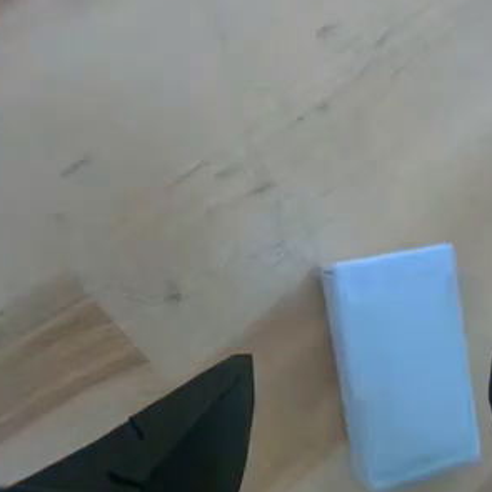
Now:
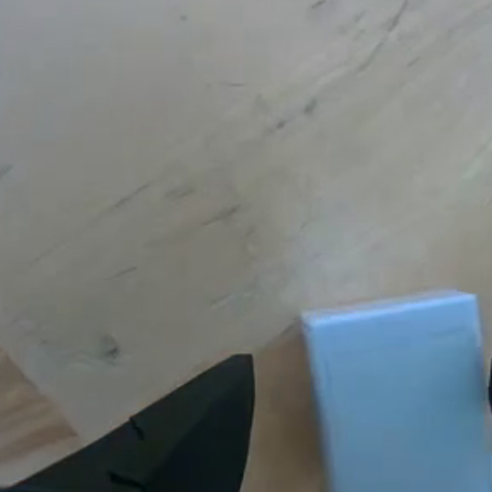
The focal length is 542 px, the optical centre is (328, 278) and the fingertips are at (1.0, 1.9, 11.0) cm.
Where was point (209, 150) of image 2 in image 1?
[247, 138]
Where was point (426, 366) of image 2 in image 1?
[418, 298]
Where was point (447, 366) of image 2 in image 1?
[435, 301]
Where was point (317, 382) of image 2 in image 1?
[334, 318]
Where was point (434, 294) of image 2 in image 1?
[420, 246]
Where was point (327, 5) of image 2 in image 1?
[332, 30]
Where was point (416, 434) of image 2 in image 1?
[412, 352]
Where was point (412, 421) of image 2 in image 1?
[409, 341]
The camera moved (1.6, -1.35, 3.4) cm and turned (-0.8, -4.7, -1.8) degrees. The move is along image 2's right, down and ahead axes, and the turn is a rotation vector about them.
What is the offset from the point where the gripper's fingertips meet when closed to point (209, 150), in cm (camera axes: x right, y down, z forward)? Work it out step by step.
Match in image 1: (247, 138)
Lens distortion: small
With the camera's turn undone = (247, 138) rotated by (0.8, 4.7, 1.8) degrees = (296, 129)
Shift in x = 296 - 209 = 87 px
Pixels from centre = 296 - 328 = -32 px
Depth = (focal length * move right - pixels from centre * move ahead) / shift = (542 * 1.6 - (-32) * 3.4) / 87 = (867.2 - (-108.8)) / 87 = 976 / 87 = 11.2 cm
Right of the camera = (x - centre x) * depth / focal length = (209 - 328) * 11.2 / 542 = -2.5 cm
Down from the camera = (y - centre y) * depth / focal length = (150 - 278) * 11.2 / 542 = -2.6 cm
From the fingertips = (right, down, depth) - fingertips = (-2.5, -2.6, 11.2) - (1.0, 1.9, 11.0) = (-3.5, -4.5, 0.2) cm
Would closing now pinch that exact spot? no
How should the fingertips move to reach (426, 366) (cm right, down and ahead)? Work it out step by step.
Match in image 1: (418, 298)
Lens distortion: small
With the camera's turn undone = (418, 298) rotated by (0.8, 4.7, 1.8) degrees = (464, 294)
Shift in y = 294 - 366 = -72 px
Pixels from centre = 294 - 278 = 16 px
Depth = (focal length * move down - pixels from centre * move ahead) / shift = (542 * (-1.35) - 16 * 3.4) / (-72) = (-731.7 - 54.4) / (-72) = -786.1 / (-72) = 10.9 cm
Right of the camera = (x - centre x) * depth / focal length = (426 - 328) * 10.9 / 542 = 2.0 cm
Down from the camera = (y - centre y) * depth / focal length = (366 - 278) * 10.9 / 542 = 1.8 cm
From the fingertips = (right, down, depth) - fingertips = (2.0, 1.8, 10.9) - (1.0, 1.9, 11.0) = (1.0, -0.1, -0.1) cm
Would closing now pinch that exact spot? yes
